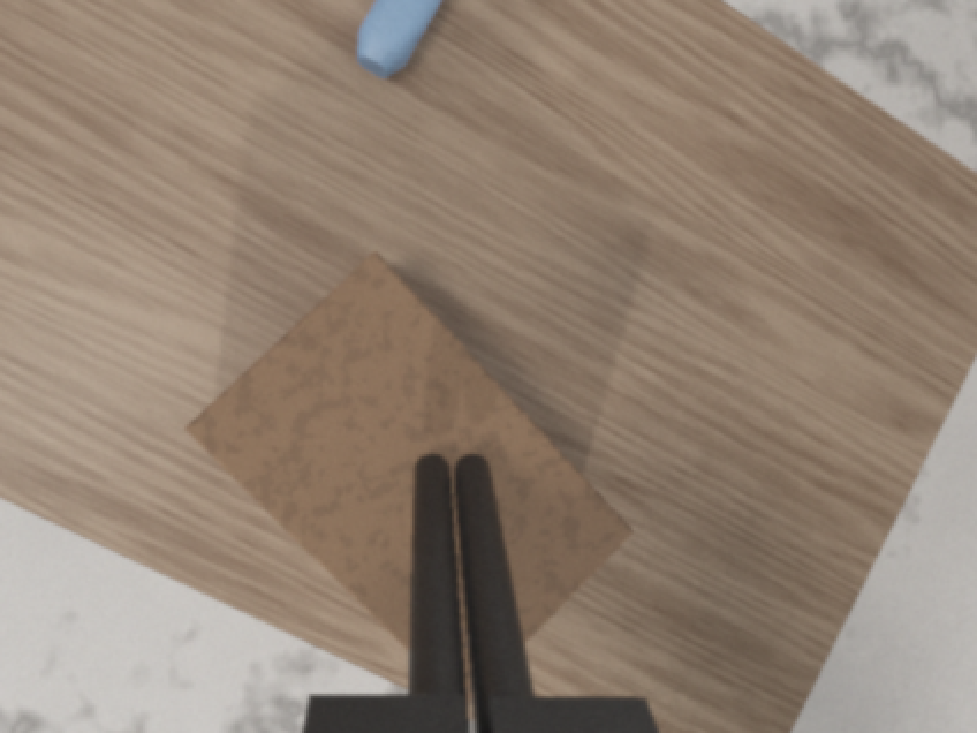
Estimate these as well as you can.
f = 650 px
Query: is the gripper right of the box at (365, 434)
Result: Yes.
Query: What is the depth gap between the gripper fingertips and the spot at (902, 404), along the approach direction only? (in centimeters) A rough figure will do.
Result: Approximately 7 cm.
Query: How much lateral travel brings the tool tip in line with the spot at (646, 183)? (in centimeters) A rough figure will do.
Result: 6 cm to the right.
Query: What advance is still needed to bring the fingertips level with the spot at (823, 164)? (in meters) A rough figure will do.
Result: Approximately 0.09 m.
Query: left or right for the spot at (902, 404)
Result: Right.
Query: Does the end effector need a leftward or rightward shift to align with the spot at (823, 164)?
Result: Right.
